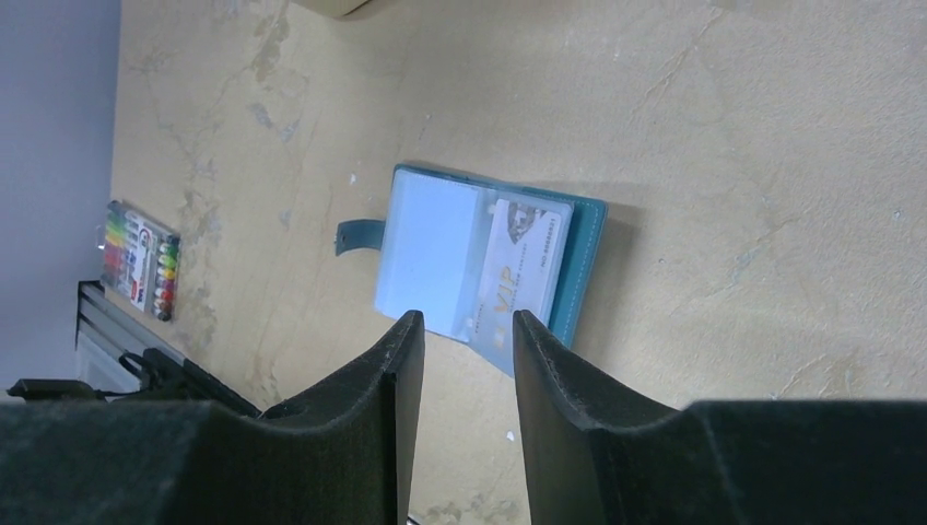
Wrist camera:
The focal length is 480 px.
Looking at this photo, what's the depth of the blue card holder at (430, 237)? About 0.297 m.
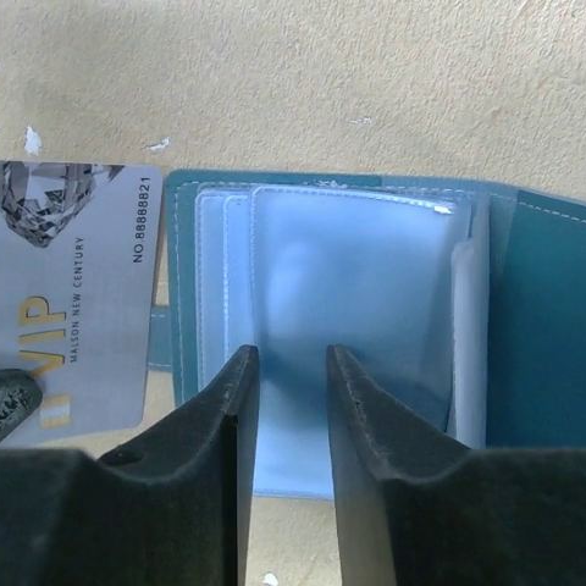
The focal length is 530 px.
Looking at this photo, what's the depth of the card at (45, 226)? About 0.135 m.
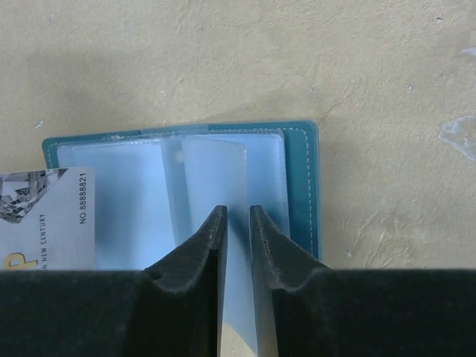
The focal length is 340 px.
Looking at this photo, what's the depth of the card at (16, 216)? About 0.130 m.
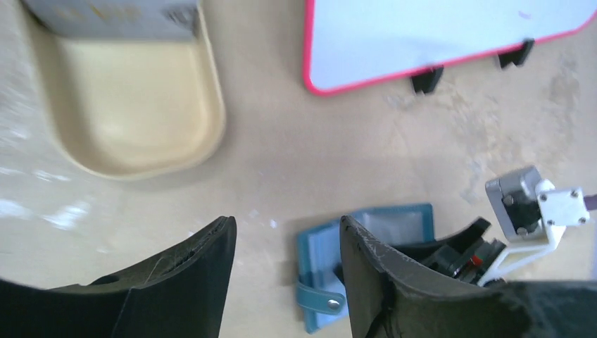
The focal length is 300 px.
Looking at this photo, what's the depth of the tan tray at (133, 93)? About 0.222 m.
